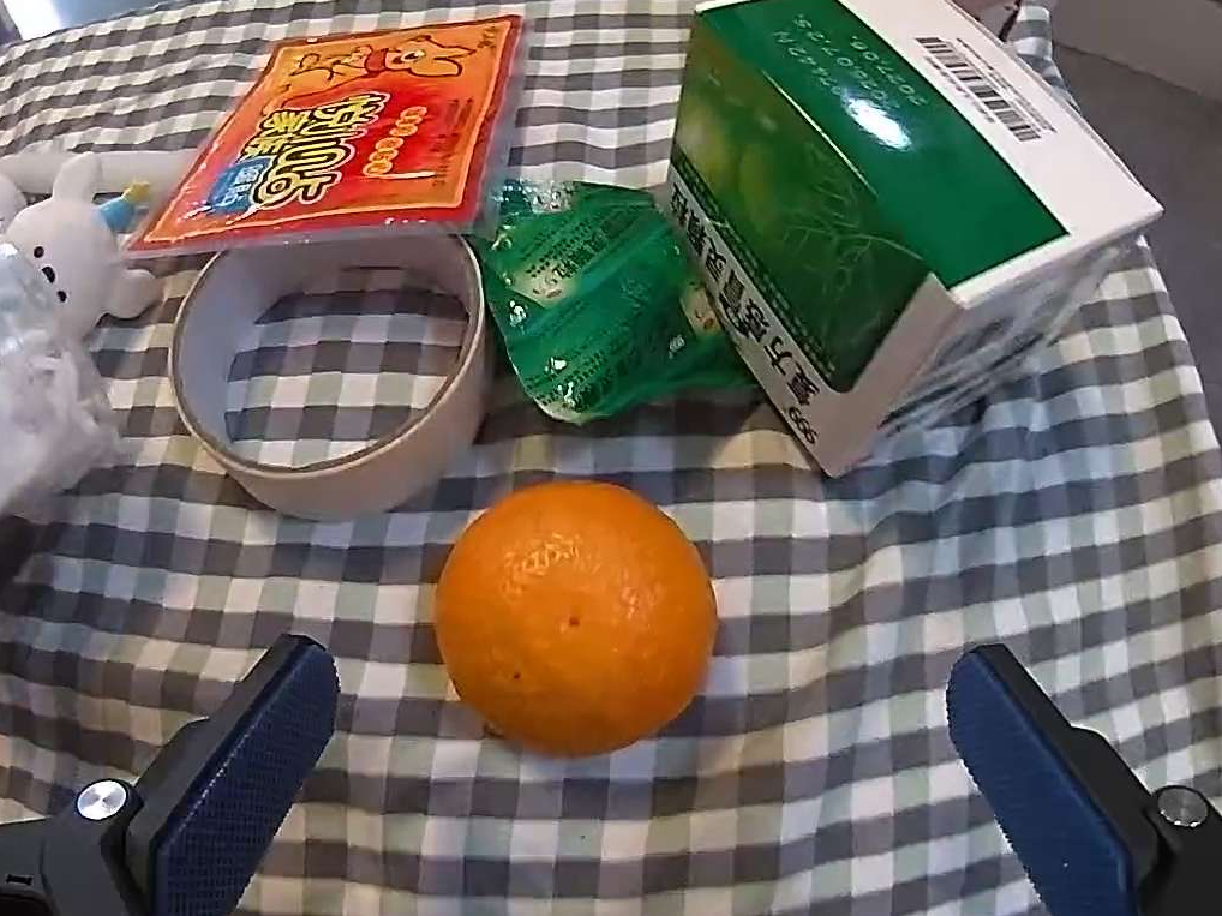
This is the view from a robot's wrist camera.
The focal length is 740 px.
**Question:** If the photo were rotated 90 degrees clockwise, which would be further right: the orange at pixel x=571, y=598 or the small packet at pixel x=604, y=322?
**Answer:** the small packet

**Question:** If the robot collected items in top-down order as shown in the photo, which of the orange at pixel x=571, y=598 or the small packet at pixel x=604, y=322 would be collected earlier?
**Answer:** the small packet

